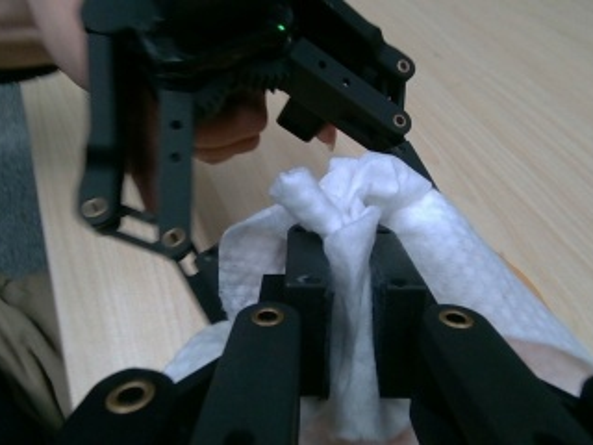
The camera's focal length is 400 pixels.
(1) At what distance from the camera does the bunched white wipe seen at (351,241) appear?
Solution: 0.087 metres
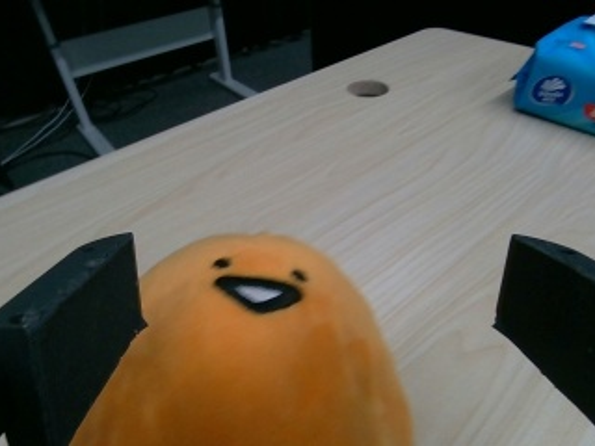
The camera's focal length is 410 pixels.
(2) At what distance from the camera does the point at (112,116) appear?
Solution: 2.021 metres
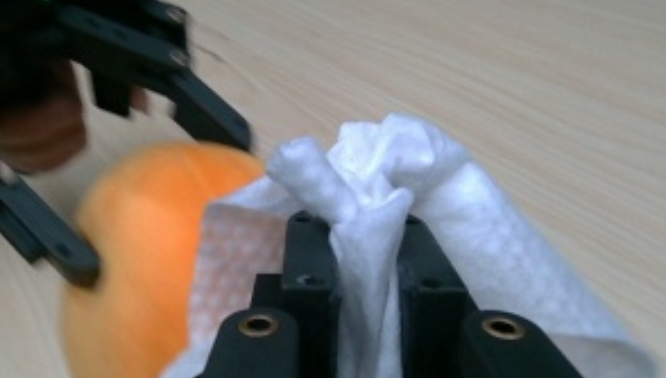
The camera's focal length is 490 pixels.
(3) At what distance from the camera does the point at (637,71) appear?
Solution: 0.357 metres
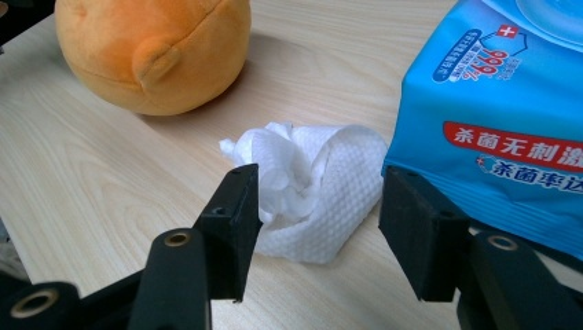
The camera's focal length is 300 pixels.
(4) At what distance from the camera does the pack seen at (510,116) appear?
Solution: 0.100 metres
